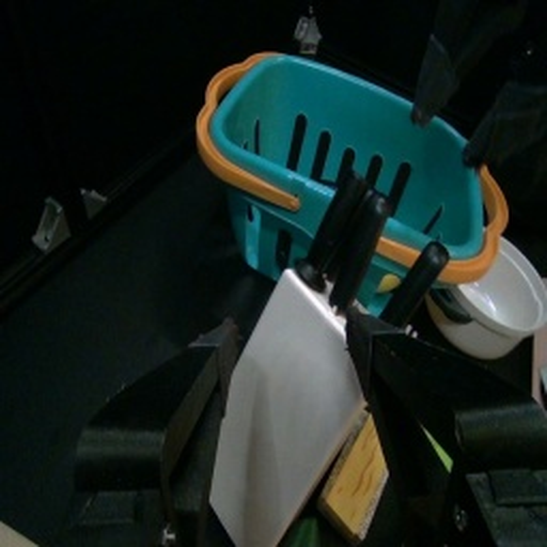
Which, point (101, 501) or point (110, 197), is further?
point (110, 197)

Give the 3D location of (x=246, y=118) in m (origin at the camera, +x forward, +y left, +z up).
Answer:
(0.385, 0.032, 0.136)

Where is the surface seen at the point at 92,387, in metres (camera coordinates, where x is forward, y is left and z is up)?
(0.286, 0.156, -0.072)

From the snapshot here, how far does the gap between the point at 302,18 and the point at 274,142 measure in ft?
1.298

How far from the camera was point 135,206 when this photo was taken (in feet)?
1.327

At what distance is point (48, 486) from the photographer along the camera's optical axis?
24.4cm

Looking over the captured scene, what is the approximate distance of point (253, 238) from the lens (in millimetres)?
343

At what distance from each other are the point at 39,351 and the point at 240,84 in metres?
0.279

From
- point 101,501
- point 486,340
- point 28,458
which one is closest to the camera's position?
point 101,501

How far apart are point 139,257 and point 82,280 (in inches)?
2.31

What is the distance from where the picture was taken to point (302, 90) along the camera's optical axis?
40.3 centimetres

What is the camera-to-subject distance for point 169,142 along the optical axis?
1.479ft

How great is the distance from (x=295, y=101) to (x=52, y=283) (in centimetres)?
31.1

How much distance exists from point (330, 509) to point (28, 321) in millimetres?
293

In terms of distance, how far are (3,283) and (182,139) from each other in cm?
24.5

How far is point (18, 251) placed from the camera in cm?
31.6

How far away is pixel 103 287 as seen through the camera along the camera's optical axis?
339 millimetres

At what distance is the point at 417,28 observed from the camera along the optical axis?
641 mm

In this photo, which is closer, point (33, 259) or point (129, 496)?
point (129, 496)

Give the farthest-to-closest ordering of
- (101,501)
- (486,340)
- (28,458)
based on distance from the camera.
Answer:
(486,340) > (28,458) > (101,501)

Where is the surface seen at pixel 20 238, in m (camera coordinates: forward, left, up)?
(0.314, 0.241, 0.027)

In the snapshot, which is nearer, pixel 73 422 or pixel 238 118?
pixel 73 422

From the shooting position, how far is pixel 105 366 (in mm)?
297
